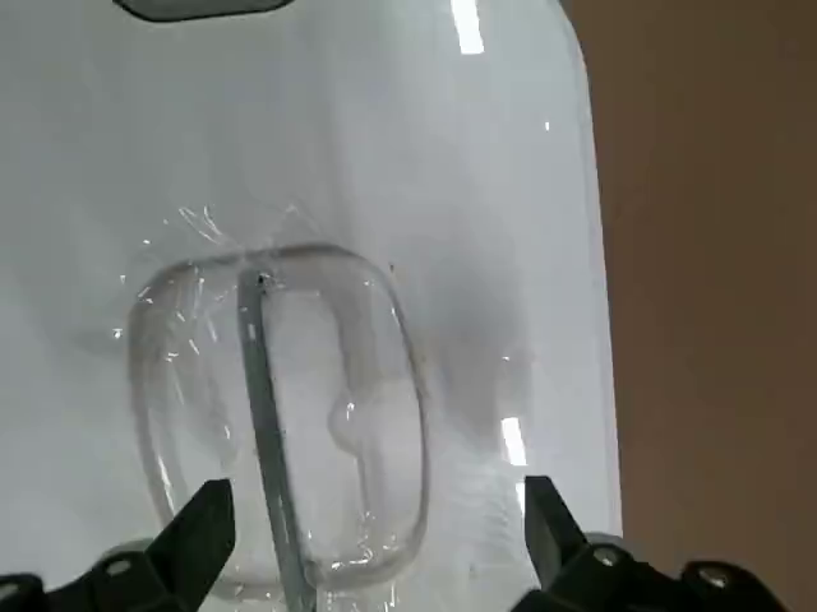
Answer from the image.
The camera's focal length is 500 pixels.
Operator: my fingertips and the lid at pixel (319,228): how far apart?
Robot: 0.090 meters
